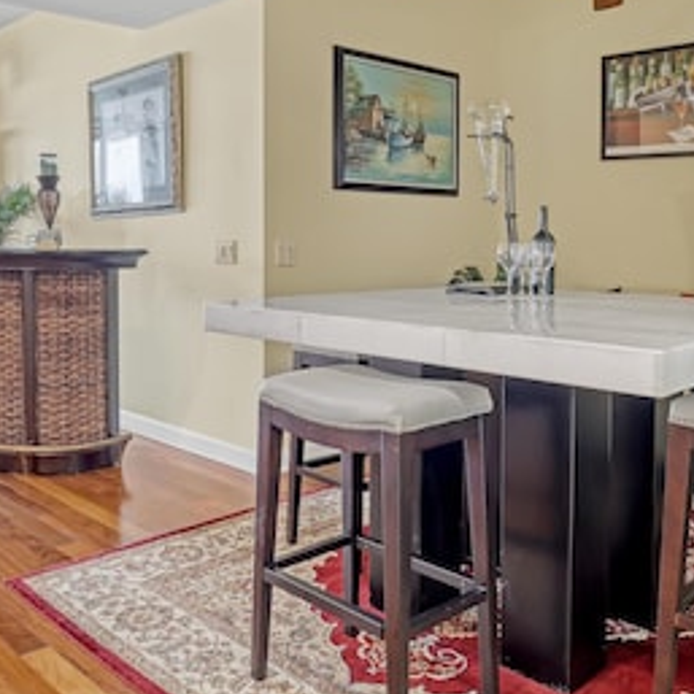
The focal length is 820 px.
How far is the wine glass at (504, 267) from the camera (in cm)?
242.0
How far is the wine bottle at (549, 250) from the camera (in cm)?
237.7
